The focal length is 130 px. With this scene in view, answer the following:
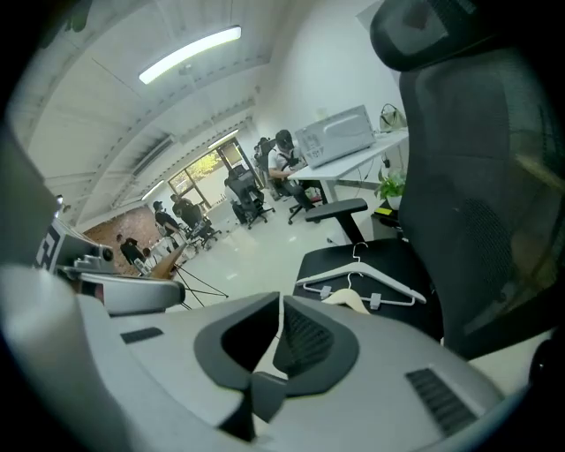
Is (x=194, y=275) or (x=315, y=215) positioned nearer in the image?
(x=315, y=215)

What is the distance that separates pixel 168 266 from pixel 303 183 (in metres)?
1.555

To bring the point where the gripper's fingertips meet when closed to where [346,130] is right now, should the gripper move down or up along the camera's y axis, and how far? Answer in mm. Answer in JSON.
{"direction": "up", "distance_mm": 582}

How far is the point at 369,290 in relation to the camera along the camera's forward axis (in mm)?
352

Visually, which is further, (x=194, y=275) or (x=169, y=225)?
(x=169, y=225)

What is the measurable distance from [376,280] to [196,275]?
9.172 ft

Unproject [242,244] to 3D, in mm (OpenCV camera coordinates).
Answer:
(-702, 377, 2314)

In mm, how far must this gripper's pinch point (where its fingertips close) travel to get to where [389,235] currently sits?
696

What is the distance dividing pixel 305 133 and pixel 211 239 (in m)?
3.419

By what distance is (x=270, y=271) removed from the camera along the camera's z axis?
1.425 meters

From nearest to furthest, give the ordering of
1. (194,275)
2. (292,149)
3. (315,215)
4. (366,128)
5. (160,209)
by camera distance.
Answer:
(315,215)
(366,128)
(292,149)
(194,275)
(160,209)

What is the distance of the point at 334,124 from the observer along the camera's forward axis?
61.5 cm

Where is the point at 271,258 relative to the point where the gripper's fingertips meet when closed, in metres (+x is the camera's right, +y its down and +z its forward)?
(-0.116, 0.383, 1.504)

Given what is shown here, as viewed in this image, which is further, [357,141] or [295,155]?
[295,155]

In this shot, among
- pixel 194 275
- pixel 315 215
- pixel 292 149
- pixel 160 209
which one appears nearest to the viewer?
pixel 315 215

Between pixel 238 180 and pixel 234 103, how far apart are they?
8.587ft

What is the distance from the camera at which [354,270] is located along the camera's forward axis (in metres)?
0.420

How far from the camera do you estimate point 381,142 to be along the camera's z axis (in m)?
0.641

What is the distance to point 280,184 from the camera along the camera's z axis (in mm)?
1740

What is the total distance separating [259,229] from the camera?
2.425 meters

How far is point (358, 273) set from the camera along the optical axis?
0.409 metres

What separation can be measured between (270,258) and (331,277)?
1.230m

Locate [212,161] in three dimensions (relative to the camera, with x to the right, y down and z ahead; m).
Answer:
(-2.263, -2.010, 3.837)

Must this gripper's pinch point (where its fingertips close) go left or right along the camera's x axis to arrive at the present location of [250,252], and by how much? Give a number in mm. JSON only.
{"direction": "left", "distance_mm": 464}

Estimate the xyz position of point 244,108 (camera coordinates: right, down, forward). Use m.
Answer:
(-1.064, -3.295, 3.012)

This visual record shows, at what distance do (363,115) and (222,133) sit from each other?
462.0 cm

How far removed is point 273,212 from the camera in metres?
2.772
